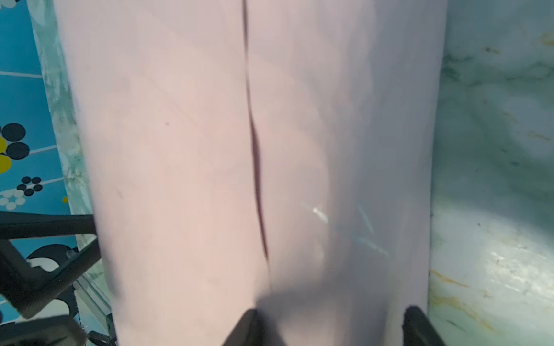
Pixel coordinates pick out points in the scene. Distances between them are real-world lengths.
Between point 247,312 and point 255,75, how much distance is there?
0.199 feet

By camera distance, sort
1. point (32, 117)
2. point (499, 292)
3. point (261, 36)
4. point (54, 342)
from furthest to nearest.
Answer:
point (32, 117)
point (54, 342)
point (499, 292)
point (261, 36)

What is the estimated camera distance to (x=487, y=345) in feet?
0.41

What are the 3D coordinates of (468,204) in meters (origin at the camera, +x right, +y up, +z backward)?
(0.074, -0.011, -0.115)

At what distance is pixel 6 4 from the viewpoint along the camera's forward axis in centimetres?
55.7

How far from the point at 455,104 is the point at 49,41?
0.53 meters

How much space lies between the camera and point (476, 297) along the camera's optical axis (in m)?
0.12

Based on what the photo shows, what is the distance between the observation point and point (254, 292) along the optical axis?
99 mm

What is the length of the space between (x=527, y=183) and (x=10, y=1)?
28.36 inches

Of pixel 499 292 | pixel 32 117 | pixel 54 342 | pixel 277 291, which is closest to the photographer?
pixel 277 291

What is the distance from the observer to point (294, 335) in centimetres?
9.1

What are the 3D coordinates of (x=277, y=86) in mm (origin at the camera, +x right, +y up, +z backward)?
(1, 19, -73)

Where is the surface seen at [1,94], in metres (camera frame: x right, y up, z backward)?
(-0.423, 0.121, -0.578)

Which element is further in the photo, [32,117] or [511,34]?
[32,117]

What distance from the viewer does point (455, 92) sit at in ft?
0.35

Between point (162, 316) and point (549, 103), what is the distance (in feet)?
0.52

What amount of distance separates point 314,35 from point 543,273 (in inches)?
4.36

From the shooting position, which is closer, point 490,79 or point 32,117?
point 490,79

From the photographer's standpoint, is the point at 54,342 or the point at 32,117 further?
the point at 32,117

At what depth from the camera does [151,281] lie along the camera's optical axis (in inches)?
5.50

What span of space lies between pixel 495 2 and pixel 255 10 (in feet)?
0.27

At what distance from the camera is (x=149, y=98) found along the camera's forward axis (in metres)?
0.10

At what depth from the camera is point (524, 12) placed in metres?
0.09
